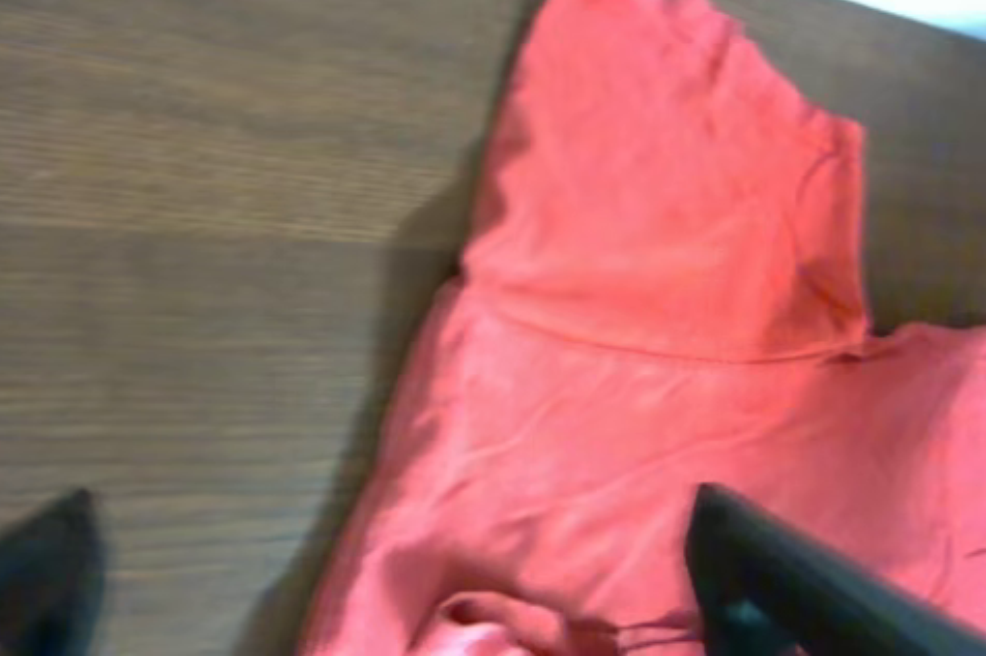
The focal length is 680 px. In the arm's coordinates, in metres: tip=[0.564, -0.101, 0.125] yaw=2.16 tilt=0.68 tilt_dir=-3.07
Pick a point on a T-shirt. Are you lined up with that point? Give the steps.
T-shirt: at (649, 356)
Spot straight below the gripper: (241, 435)
Gap right in the image ≈ 0.165 m
Gap up in the image ≈ 0.028 m
Image right, in the arm's axes = (cos(yaw), sin(yaw)) = (cos(2.16), sin(2.16)) = (-0.556, 0.831)
Image up, in the arm's axes = (-sin(yaw), cos(yaw)) = (-0.831, -0.556)
Move = gap right * image right + gap up * image up = 0.165 * (-0.556, 0.831) + 0.028 * (-0.831, -0.556) = (-0.115, 0.122) m
Goal = tip + move = (0.564, -0.101) + (-0.115, 0.122) = (0.449, 0.021) m
Distance to move = sqrt((-0.115)^2 + 0.122^2) = 0.168 m
Lined up (within 0.02 m)? 0.168 >= 0.02, so no
